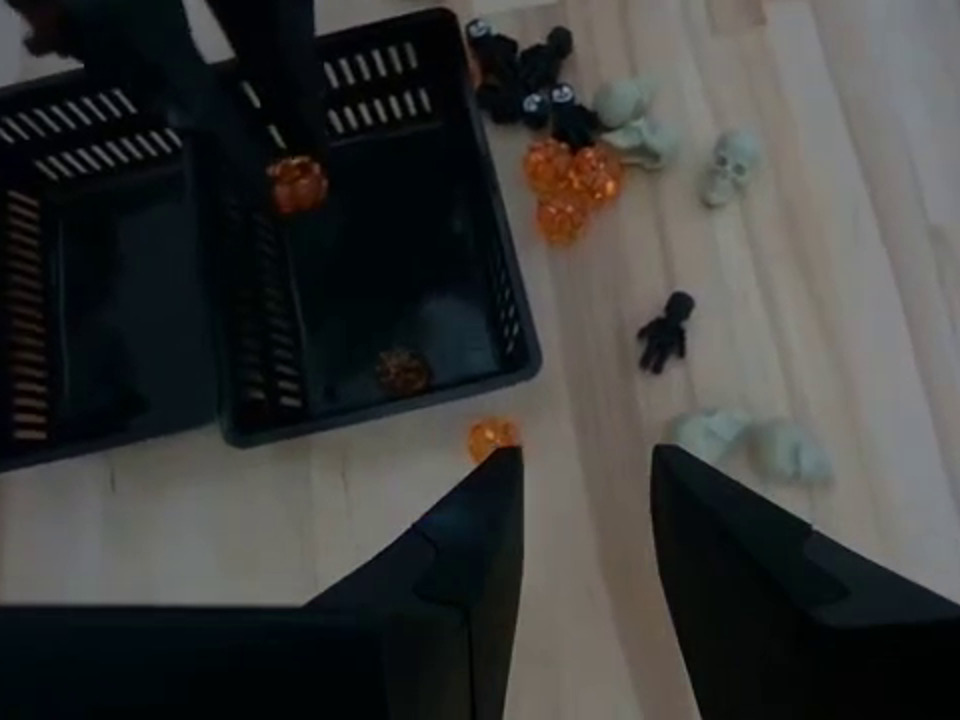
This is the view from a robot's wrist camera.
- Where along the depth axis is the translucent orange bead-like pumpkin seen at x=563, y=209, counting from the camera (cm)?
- Estimated at 28.6 cm.
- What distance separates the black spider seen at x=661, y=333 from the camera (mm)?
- Somewhere near 270 mm.
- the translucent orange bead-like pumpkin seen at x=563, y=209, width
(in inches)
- I'd estimate 0.9 in.
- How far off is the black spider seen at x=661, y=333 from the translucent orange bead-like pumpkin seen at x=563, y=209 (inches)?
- My estimate is 2.7 in.
